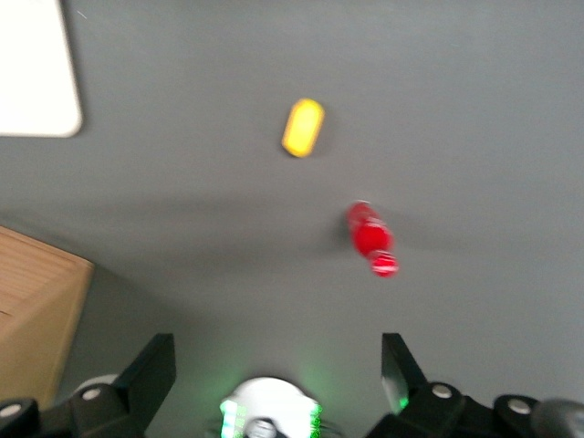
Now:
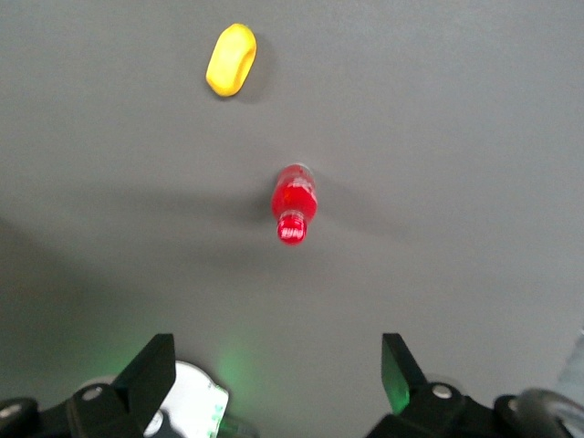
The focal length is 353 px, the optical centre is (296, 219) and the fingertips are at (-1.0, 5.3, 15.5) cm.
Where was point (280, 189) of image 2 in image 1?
[358, 228]
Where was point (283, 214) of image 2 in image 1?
[372, 253]
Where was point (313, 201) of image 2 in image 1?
[389, 236]
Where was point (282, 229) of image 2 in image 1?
[375, 265]
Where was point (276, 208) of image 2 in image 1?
[362, 246]
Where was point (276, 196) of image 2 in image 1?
[356, 234]
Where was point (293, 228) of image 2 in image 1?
[387, 265]
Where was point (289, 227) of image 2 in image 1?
[383, 264]
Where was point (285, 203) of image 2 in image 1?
[369, 243]
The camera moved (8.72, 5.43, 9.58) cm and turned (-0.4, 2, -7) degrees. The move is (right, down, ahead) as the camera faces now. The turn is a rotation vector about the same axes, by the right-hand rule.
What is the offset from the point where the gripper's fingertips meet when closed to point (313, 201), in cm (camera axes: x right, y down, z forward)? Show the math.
Match in image 1: (389, 236)
Lens distortion: small
Without the rotation = (389, 236) rotated by (0.4, -2, 7) degrees = (373, 244)
Shift in x = 373 - 313 = 60 px
Pixels from centre = 373 - 296 = 77 px
Depth = (focal length * move right - pixels from centre * move ahead) / shift = (353 * 8.72 - 77 * 9.58) / 60 = (3078.16 - 737.66) / 60 = 2340.5 / 60 = 39.0 cm
Right of the camera = (x - centre x) * depth / focal length = (313 - 296) * 39.0 / 353 = 1.9 cm
Down from the camera = (y - centre y) * depth / focal length = (201 - 219) * 39.0 / 353 = -2.0 cm
From the fingertips = (right, down, depth) - fingertips = (1.9, -2.0, 39.0) - (-1.0, 5.3, 15.5) = (2.9, -7.3, 23.5) cm
Between the fingers? no
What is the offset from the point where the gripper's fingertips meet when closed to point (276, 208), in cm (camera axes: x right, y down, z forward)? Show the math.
Match in image 1: (362, 246)
Lens distortion: small
Without the rotation = (362, 246) rotated by (0.4, -2, 7) degrees = (346, 250)
Shift in x = 346 - 276 = 70 px
Pixels from centre = 346 - 296 = 50 px
Depth = (focal length * move right - pixels from centre * move ahead) / shift = (353 * 8.72 - 50 * 9.58) / 70 = (3078.16 - 479) / 70 = 2599.16 / 70 = 37.1 cm
Right of the camera = (x - centre x) * depth / focal length = (276 - 296) * 37.1 / 353 = -2.1 cm
Down from the camera = (y - centre y) * depth / focal length = (208 - 219) * 37.1 / 353 = -1.2 cm
From the fingertips = (right, down, depth) - fingertips = (-2.1, -1.2, 37.1) - (-1.0, 5.3, 15.5) = (-1.1, -6.5, 21.6) cm
Between the fingers? no
